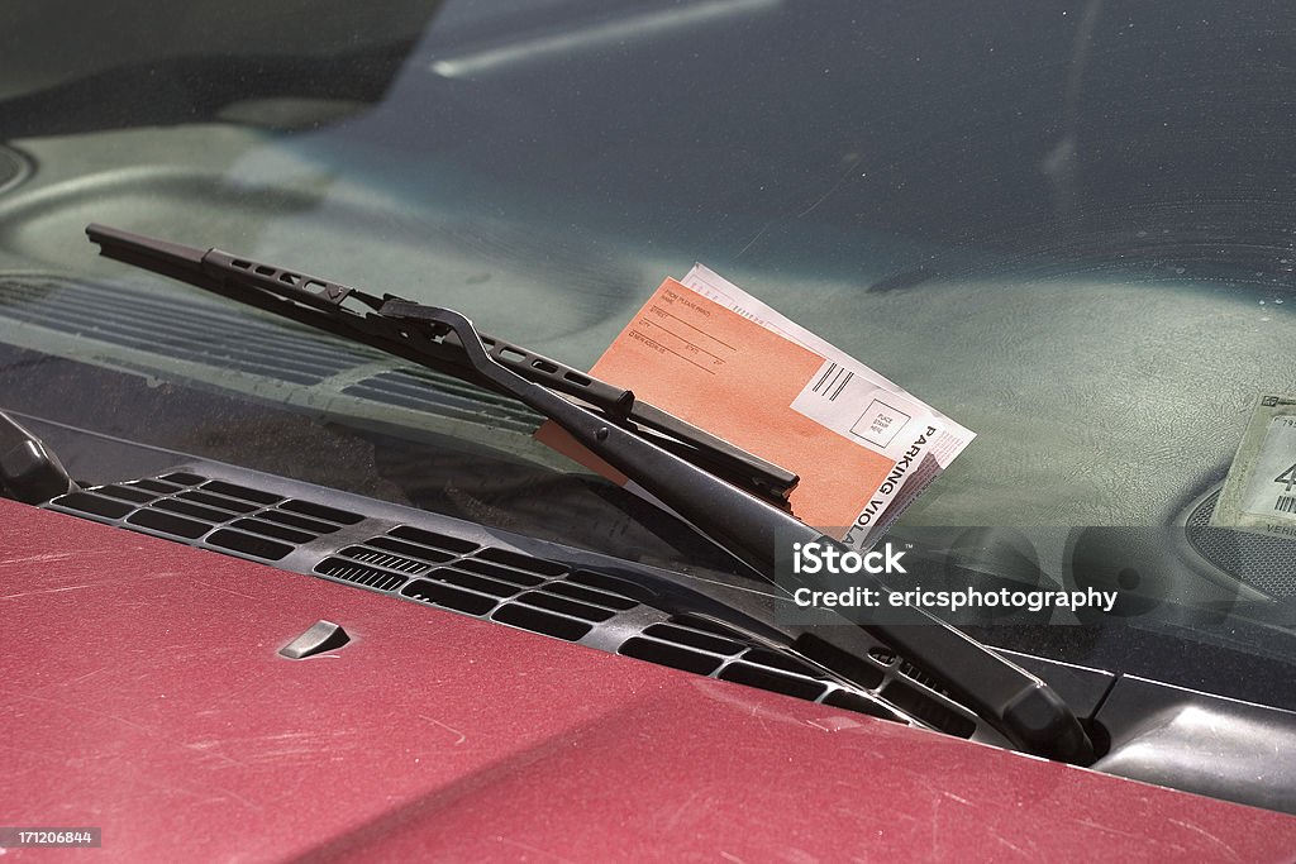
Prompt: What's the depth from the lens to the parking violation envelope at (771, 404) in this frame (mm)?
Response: Looks like 1072 millimeters.

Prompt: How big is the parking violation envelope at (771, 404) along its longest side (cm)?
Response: My estimate is 18.0 centimeters.

